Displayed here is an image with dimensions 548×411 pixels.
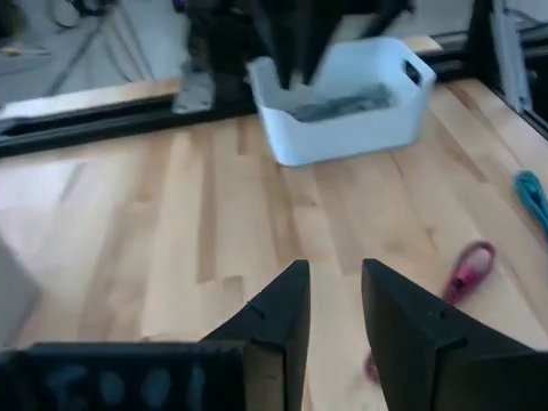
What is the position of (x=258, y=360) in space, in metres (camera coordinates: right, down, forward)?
(-0.002, 0.019, 0.045)

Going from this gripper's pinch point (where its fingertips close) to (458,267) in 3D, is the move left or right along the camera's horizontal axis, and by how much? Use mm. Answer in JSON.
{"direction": "right", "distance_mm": 137}

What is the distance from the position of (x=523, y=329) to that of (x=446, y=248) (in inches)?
3.52

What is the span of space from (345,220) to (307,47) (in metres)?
0.172

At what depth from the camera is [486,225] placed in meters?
0.339

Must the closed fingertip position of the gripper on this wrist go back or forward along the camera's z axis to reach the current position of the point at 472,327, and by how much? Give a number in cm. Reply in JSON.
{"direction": "back", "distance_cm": 4.6}

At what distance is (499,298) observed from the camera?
284 mm

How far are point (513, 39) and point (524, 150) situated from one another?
17.4cm

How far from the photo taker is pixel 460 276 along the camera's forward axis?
0.945 ft

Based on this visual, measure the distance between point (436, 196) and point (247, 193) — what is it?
8.14 inches

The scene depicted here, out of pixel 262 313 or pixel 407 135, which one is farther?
pixel 407 135

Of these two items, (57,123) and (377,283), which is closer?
(377,283)

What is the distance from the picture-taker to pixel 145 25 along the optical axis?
3325 mm

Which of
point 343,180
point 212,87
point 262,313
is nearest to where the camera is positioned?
point 262,313

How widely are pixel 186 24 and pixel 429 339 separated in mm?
500

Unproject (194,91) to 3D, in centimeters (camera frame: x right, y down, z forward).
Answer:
(-11.9, -17.2, 57.0)

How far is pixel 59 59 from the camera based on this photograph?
3.231 meters

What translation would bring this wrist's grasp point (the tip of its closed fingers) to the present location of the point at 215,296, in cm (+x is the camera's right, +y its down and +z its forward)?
(-7.0, 6.0, 22.3)

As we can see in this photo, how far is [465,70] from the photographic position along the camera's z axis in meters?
0.545

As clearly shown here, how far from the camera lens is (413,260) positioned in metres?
0.324

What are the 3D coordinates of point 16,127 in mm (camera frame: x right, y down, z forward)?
(-390, -119, 589)

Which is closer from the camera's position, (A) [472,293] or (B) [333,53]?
(A) [472,293]

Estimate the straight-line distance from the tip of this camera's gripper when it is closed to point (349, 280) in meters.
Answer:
0.223

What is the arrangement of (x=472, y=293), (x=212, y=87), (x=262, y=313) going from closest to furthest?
(x=262, y=313) → (x=472, y=293) → (x=212, y=87)

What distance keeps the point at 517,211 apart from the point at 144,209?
39.7cm

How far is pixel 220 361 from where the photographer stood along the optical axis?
1.39 inches

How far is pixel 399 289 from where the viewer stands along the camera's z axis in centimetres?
8.1
